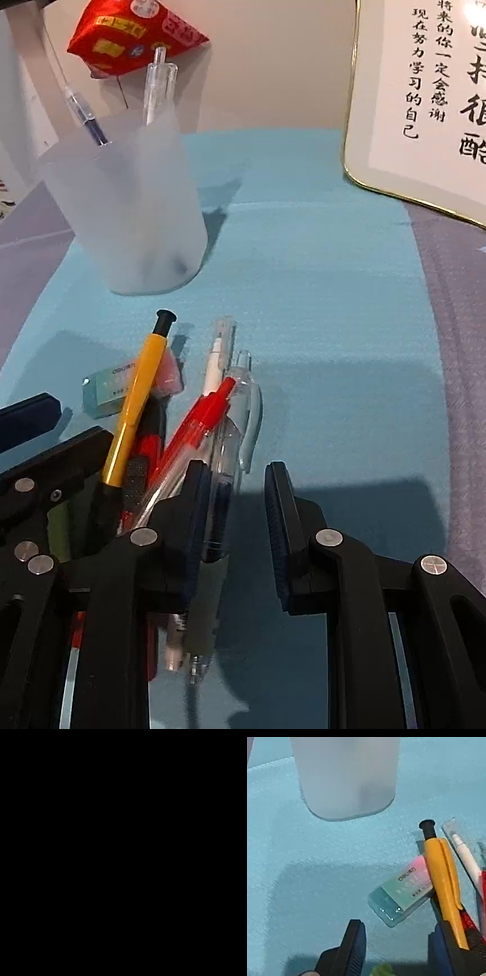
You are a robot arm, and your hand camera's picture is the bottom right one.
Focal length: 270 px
Tell me the distance between the camera and the yellow pen at (x=443, y=881). Approx. 136 mm.
Can you estimate how long the pastel eraser at (x=402, y=892) is? Approx. 35 mm.
How wide does the pastel eraser at (x=402, y=892) measure? Approx. 21 mm.
Depth reading at the white pen at (x=468, y=860)? Approx. 160 mm.
